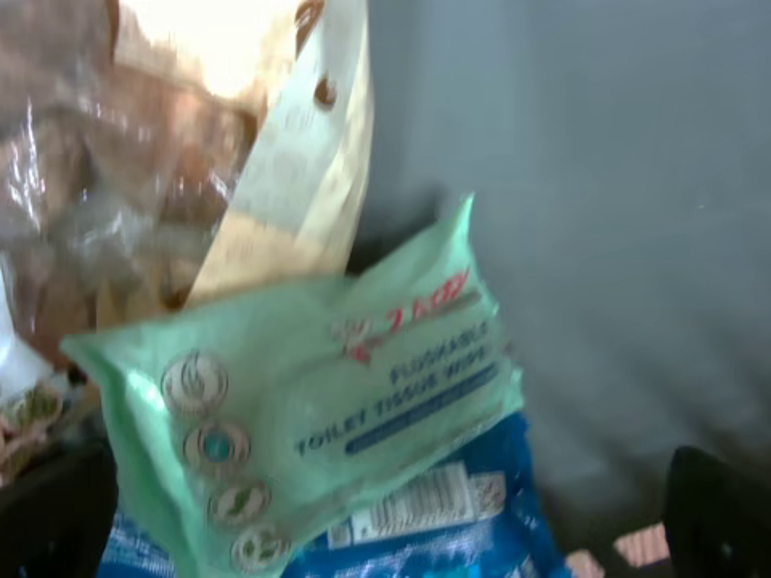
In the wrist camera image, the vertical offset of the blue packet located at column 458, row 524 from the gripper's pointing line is 5.7 cm down.
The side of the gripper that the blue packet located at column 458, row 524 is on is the right.
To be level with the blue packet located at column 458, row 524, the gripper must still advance 3.7 cm.
